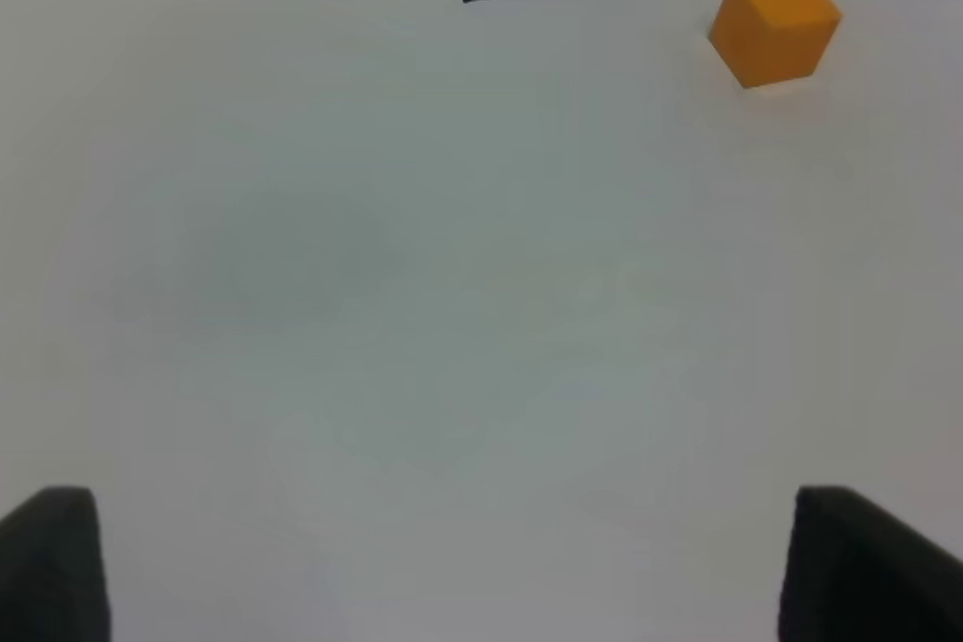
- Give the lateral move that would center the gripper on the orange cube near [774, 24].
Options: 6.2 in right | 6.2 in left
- 6.2 in right
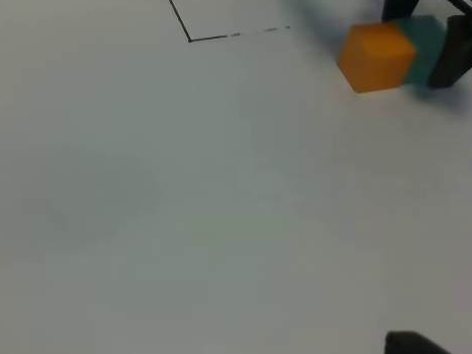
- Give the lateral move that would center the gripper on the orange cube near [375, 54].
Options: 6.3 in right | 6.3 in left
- 6.3 in right
